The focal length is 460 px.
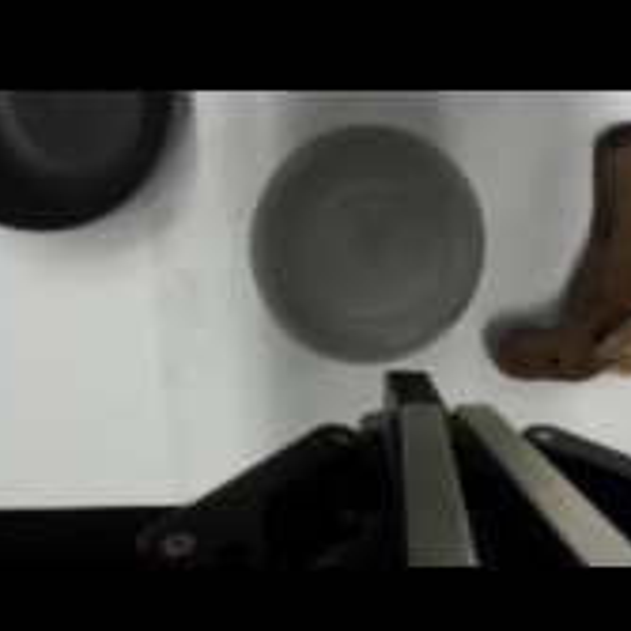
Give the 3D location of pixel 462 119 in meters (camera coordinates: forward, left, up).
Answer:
(0.333, -0.106, 0.141)

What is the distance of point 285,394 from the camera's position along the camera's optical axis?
0.377m

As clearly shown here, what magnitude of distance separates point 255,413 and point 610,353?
10.45 inches

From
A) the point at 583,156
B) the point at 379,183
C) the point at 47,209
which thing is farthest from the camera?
the point at 583,156

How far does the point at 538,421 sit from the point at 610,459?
12.41 inches

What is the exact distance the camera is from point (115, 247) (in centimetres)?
35.2

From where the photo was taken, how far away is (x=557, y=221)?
348mm

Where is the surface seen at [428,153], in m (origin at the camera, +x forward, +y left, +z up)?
(0.314, -0.077, 0.110)

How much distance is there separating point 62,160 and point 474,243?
0.298 m

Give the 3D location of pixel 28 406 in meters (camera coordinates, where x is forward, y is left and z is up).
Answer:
(0.379, 0.239, -0.076)

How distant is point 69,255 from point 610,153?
15.74 inches

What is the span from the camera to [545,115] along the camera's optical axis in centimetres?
33.3

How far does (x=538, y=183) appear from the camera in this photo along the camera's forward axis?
34.3 centimetres

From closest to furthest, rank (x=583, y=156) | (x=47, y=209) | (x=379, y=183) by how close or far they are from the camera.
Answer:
(x=379, y=183), (x=47, y=209), (x=583, y=156)

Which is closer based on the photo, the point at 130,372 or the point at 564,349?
the point at 564,349

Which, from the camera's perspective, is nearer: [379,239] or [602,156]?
[379,239]

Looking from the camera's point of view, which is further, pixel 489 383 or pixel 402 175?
pixel 489 383

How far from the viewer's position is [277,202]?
31.6 centimetres

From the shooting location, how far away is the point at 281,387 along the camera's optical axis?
37.6 cm

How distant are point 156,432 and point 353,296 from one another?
21.2 centimetres

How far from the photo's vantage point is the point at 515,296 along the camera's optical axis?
1.183ft

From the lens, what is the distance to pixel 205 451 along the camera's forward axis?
1.270 feet

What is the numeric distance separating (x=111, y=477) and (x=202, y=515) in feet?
1.183
